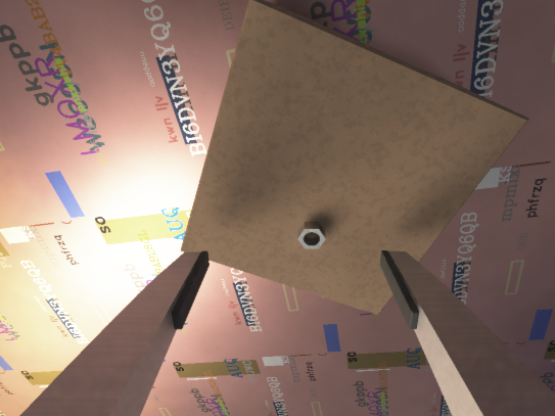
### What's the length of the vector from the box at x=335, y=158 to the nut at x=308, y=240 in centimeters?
3.6 centimetres.

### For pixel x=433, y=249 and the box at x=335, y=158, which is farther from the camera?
Pixel x=433, y=249.

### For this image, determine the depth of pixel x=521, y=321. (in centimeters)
23.4 centimetres.

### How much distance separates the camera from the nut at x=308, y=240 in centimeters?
13.1 centimetres.

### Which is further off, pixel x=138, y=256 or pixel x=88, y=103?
Pixel x=138, y=256.

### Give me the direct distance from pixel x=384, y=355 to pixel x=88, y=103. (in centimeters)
27.4 centimetres.

